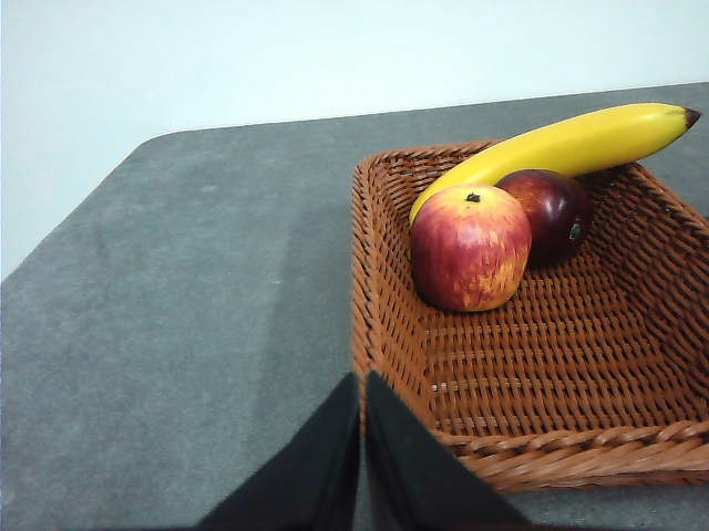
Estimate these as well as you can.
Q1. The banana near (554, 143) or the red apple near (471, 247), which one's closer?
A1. red apple

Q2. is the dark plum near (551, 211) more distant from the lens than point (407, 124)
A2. No

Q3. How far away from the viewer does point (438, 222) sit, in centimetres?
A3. 28.3

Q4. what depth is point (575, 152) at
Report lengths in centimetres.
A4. 34.0

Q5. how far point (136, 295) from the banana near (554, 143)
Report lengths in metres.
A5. 0.317

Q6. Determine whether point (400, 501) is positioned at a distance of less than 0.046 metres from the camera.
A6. No

